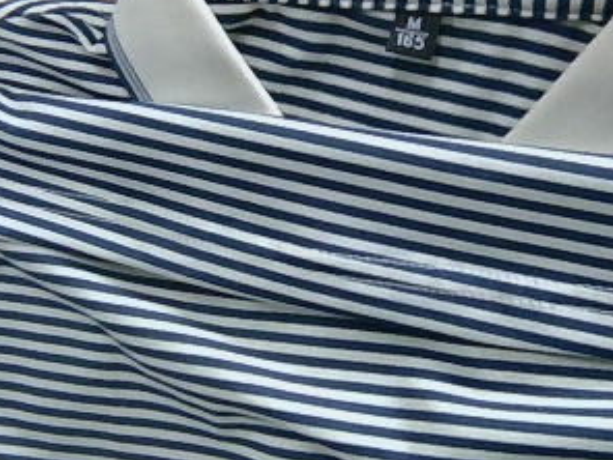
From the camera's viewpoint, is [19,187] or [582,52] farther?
[19,187]

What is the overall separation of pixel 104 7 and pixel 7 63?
1.54 inches

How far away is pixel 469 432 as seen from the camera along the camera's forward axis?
268 millimetres

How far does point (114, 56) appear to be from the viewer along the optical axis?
12.14 inches

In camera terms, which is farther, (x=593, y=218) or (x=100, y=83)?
(x=100, y=83)

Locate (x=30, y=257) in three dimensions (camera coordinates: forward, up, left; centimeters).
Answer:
(31.3, -0.9, 8.9)

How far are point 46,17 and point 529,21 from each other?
0.508 feet

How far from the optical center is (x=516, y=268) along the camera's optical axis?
0.870 feet

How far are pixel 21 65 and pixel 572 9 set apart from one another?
17.8 cm

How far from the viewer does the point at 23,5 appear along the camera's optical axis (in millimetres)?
324

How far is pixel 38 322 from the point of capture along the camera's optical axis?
1.063 ft

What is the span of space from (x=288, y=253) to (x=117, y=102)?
0.073 metres

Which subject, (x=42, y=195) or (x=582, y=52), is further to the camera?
(x=42, y=195)

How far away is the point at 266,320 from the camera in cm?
29.0

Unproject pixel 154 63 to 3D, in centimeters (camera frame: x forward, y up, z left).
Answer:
(30.2, 5.2, 4.7)

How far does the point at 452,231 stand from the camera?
27.0 cm

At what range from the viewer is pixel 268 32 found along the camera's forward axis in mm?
296

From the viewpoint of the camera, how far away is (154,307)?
11.84 inches

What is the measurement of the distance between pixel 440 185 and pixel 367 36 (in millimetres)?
52

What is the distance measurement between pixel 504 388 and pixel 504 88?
8.6 centimetres

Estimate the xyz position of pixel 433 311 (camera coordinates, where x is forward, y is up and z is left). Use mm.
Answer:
(270, -23, -36)

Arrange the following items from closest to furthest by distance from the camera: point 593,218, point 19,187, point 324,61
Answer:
point 593,218 < point 324,61 < point 19,187

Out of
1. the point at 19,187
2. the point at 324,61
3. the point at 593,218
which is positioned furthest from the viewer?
the point at 19,187
